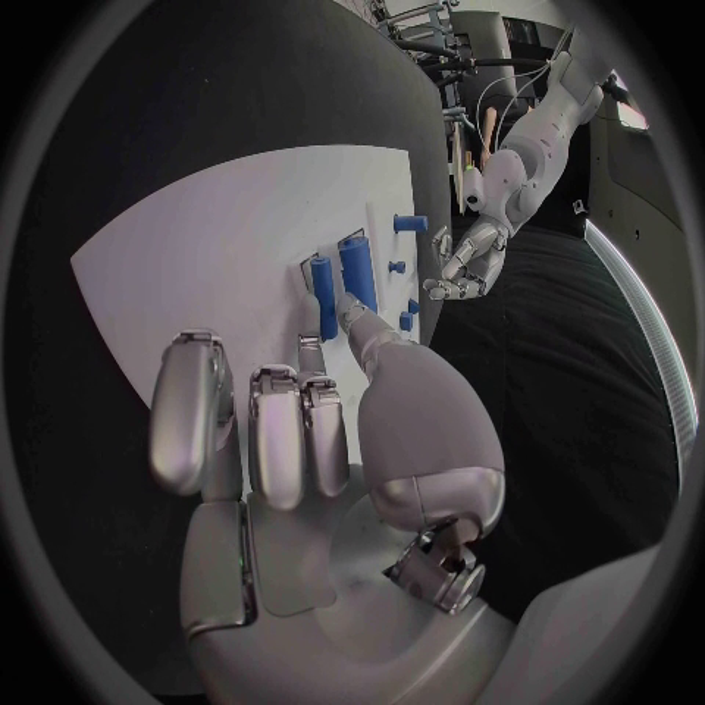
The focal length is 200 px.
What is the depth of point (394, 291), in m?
0.27
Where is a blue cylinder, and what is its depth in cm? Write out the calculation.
Position in the image: (359, 279)
Endpoints: (342, 277), (372, 273)
Size in pixels = √((372 − 342)² + (277 − 273)²) = 30 px
Physical size ≈ 2.4 cm
Depth = focal length × physical size ÷ size in pixels = 200 × 2.4 ÷ 30 = 16.0 cm
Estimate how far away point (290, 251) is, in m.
0.13
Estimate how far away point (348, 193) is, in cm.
16.7
